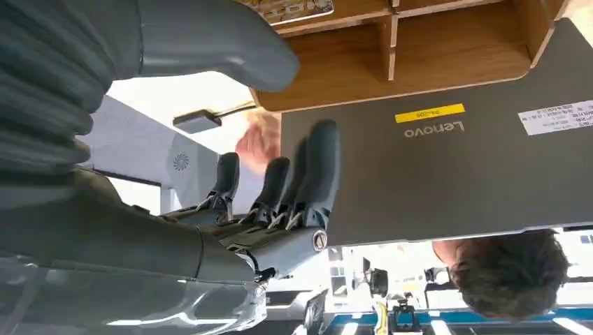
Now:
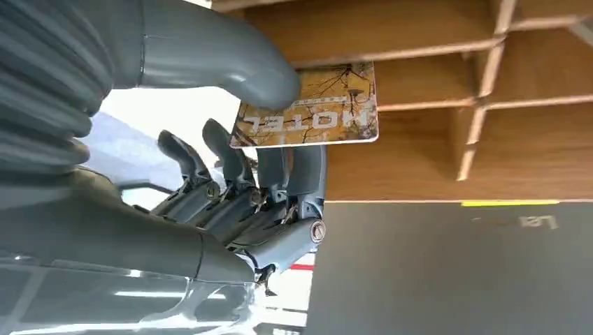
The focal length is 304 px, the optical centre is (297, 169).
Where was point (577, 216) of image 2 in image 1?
[477, 118]
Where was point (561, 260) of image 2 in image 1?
[467, 150]
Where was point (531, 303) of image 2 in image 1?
[448, 183]
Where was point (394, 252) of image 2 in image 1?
[347, 165]
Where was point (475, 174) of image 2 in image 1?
[401, 75]
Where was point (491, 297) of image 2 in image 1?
[422, 184]
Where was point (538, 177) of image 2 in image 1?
[442, 73]
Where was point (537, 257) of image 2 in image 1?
[452, 151]
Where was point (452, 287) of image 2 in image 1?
[393, 183]
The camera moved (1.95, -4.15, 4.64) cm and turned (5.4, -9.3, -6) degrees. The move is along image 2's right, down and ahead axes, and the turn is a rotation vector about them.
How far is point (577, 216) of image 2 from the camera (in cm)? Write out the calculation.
Match in image 1: (477, 118)
Lens distortion: small
Corrected for the turn = (477, 118) rotated by (-5.4, 9.3, 6) degrees = (553, 167)
Shift in y = 167 − 216 = -49 px
Pixels from centre = 167 − 169 = -2 px
Depth = (focal length × move down − pixels from centre × move ahead) / shift = (304 × (-4.15) − (-2) × 4.64) / (-49) = (-1261.6 − (-9.28)) / (-49) = -1252.32 / (-49) = 25.6 cm
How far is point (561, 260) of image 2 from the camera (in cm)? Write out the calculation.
Match in image 1: (467, 150)
Lens distortion: small
Corrected for the turn = (467, 150) rotated by (-5.4, 9.3, 6) degrees = (539, 201)
Shift in y = 201 − 260 = -59 px
Pixels from centre = 201 − 169 = 32 px
Depth = (focal length × move down − pixels from centre × move ahead) / shift = (304 × (-4.15) − 32 × 4.64) / (-59) = (-1261.6 − 148.48) / (-59) = -1410.08 / (-59) = 23.9 cm
